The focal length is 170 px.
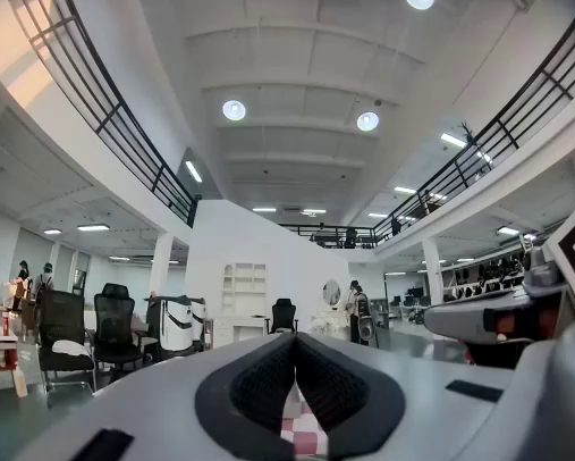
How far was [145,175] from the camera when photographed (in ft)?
8.567

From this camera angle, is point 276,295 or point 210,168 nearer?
point 276,295

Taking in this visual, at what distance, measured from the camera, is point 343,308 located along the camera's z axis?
11.285ft

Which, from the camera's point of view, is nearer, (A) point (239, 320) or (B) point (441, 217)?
(A) point (239, 320)

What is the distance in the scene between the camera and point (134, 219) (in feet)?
9.973

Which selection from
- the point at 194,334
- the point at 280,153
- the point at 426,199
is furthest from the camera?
the point at 280,153

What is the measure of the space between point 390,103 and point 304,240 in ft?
15.512

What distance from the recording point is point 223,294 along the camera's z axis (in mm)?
3389

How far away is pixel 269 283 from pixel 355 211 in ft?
17.333

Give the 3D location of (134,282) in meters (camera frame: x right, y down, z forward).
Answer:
(-5.883, 1.829, 5.153)

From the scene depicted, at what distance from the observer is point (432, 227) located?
11.221 feet

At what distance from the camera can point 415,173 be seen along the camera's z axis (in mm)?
5437

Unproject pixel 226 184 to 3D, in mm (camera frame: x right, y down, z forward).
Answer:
(-2387, -1823, 6516)

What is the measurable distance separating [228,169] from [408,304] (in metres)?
9.182

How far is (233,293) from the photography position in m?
3.416

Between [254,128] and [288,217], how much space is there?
492.7 cm

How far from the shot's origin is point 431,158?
15.596 feet

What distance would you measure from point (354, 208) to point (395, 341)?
545.6 cm

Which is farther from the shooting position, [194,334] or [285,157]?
[285,157]

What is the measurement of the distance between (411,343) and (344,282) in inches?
85.32

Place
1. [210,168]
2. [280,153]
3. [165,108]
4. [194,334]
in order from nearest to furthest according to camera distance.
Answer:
[194,334] → [165,108] → [210,168] → [280,153]

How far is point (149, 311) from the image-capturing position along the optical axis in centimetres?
209.7

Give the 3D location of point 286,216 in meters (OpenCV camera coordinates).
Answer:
(-0.060, -0.751, 9.076)
